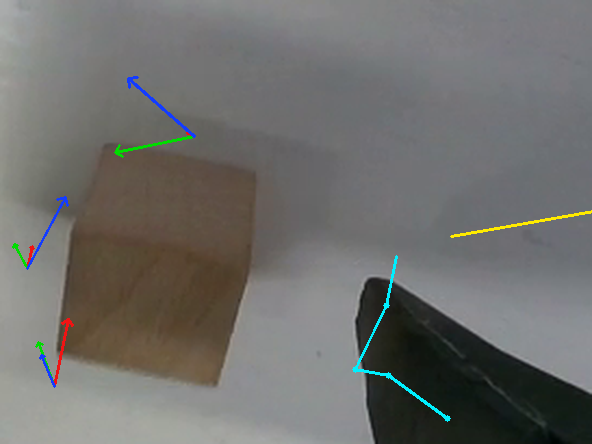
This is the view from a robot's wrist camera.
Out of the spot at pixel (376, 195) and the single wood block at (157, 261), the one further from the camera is the spot at pixel (376, 195).
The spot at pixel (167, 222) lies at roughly 0.143 m from the camera.
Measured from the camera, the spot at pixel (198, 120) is 0.155 m away.
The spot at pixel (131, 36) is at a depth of 0.146 m.
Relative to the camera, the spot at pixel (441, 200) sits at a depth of 0.166 m.
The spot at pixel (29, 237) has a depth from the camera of 0.171 m.
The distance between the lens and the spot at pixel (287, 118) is 0.155 m.
